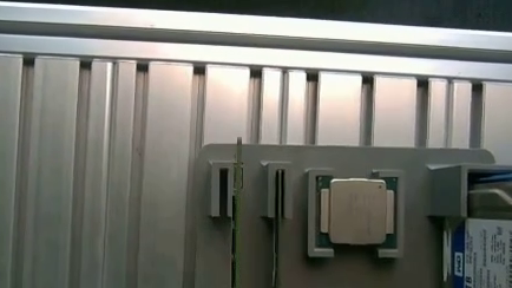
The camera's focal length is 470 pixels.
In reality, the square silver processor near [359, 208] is 1.5 in wide.
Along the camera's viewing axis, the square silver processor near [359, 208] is 12.0 in out.
